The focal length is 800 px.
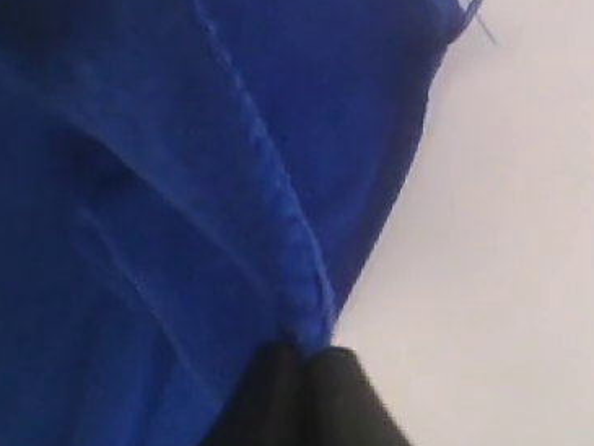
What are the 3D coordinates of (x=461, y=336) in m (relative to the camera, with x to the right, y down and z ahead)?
(0.057, 0.039, 0.280)

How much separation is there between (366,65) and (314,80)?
0.019m

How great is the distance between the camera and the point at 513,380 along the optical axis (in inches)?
11.05

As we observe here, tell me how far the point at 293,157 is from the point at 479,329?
88mm

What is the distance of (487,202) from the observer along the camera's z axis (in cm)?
27.9

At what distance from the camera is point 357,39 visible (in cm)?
27.8

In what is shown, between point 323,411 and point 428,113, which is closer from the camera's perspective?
point 323,411

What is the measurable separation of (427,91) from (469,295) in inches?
2.84

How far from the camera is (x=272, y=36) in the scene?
0.276 m

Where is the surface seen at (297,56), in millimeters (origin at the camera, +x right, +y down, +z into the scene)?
(0, -58, 278)

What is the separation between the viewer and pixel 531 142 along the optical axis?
0.915 ft

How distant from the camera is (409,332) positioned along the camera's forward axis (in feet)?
0.916

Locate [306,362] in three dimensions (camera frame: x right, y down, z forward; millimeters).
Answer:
(1, 19, 109)

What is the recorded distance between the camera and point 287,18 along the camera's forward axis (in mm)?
277

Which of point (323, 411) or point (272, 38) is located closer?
point (323, 411)

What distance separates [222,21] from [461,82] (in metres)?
0.085

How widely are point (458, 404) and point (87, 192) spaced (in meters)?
0.147

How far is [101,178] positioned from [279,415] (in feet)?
0.636

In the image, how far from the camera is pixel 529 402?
0.281 meters

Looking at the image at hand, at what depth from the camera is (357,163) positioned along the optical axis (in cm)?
27.8
